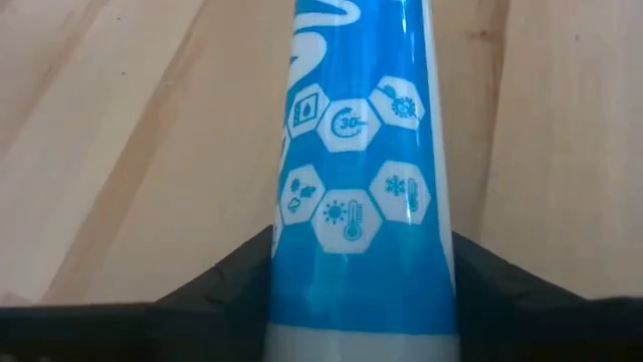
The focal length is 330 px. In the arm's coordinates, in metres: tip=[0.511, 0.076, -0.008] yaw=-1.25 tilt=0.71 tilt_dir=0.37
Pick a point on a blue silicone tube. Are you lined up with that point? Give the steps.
Blue silicone tube: pixel (363, 296)
Where the gripper would land, going straight down: (350, 238)
Gap right in the picture ≈ 0.000 m
Gap up in the picture ≈ -0.019 m
Picture right, in the arm's axes = (cos(yaw), sin(yaw)) = (cos(-1.25), sin(-1.25)) = (0.315, -0.949)
Picture up, in the arm's axes = (-sin(yaw), cos(yaw)) = (0.949, 0.315)
Move = gap right * picture right + gap up * picture up = 0.000 * (0.315, -0.949) + (-0.019) * (0.949, 0.315) = (-0.018, -0.006) m
New position = tip + move = (0.511, 0.076) + (-0.018, -0.006) = (0.493, 0.070) m
Distance to move = sqrt((-0.018)^2 + (-0.006)^2) = 0.019 m
Lined up (within 0.02 m)? 0.019 < 0.02, so yes
